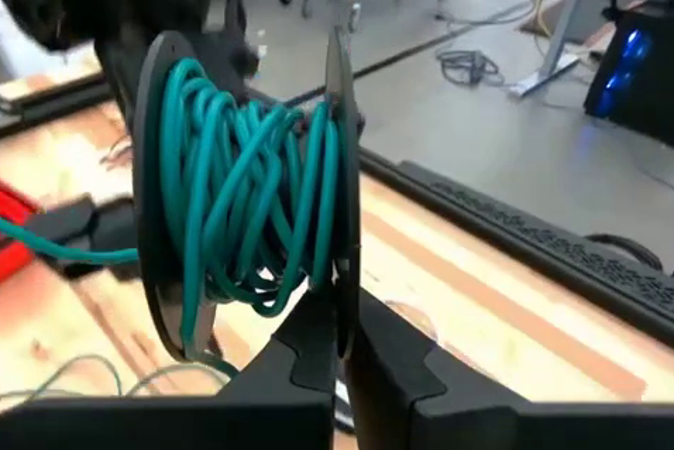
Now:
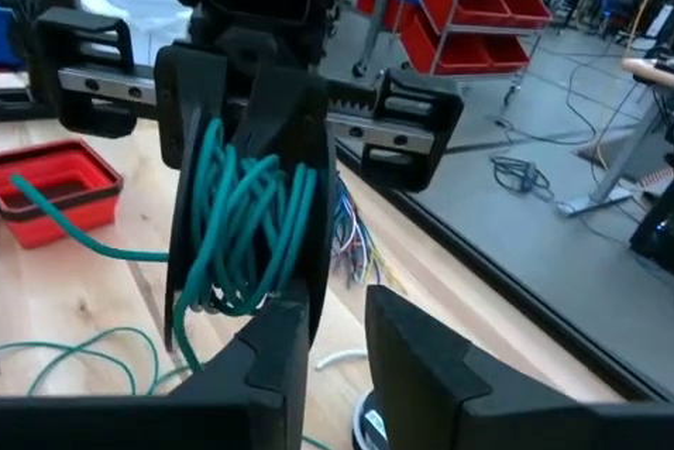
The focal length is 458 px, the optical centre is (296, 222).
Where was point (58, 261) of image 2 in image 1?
[2, 307]
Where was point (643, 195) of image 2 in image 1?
[590, 55]
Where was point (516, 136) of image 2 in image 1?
[458, 26]
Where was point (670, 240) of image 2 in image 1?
[620, 95]
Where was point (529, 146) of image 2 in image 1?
[472, 33]
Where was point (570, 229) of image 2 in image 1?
[525, 109]
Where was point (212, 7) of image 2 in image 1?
moved
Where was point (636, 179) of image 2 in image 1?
[581, 41]
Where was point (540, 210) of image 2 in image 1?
[494, 98]
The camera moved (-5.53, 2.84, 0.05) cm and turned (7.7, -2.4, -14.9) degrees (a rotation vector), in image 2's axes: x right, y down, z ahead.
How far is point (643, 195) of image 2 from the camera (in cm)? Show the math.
Match in image 1: (590, 55)
Lens distortion: small
With the camera's turn undone = (590, 55) rotated by (-7.7, 2.4, 14.9) degrees = (634, 200)
Parallax in x = 634 - 643 = -9 px, too small to triangulate
Depth: about 266.6 cm
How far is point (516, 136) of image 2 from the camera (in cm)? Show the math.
Match in image 1: (458, 26)
Lens distortion: small
With the camera's turn undone = (458, 26) rotated by (-7.7, 2.4, 14.9) degrees = (509, 140)
Parallax in x = 509 - 516 = -7 px, too small to triangulate
Depth: about 313.3 cm
